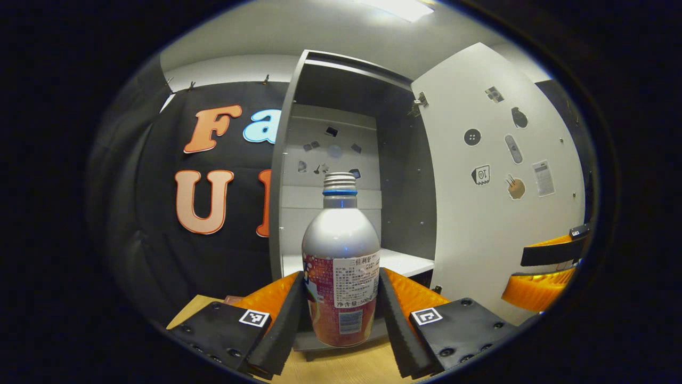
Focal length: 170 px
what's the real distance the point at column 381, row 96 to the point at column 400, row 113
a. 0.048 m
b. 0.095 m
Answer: b
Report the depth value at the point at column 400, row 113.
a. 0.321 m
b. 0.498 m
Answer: b
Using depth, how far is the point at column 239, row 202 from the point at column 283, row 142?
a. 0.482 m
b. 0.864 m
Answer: a
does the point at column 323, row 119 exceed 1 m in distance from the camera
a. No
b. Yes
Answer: a
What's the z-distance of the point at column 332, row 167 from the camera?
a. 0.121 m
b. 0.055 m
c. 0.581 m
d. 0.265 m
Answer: c
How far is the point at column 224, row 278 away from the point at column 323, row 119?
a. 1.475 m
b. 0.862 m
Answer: b
